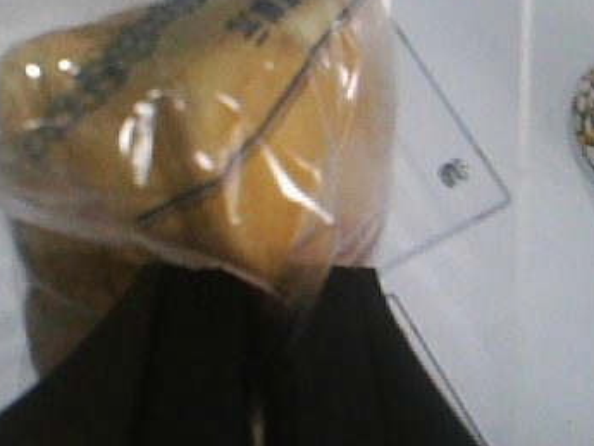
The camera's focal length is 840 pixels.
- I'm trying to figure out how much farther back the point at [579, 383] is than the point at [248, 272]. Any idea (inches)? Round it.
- 10 inches.
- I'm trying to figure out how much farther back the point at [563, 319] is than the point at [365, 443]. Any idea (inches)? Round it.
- 12 inches.
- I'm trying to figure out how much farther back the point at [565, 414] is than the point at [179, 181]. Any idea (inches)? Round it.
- 10 inches.
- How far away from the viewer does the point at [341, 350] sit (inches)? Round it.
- 4 inches.
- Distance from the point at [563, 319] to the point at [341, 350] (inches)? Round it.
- 12 inches.
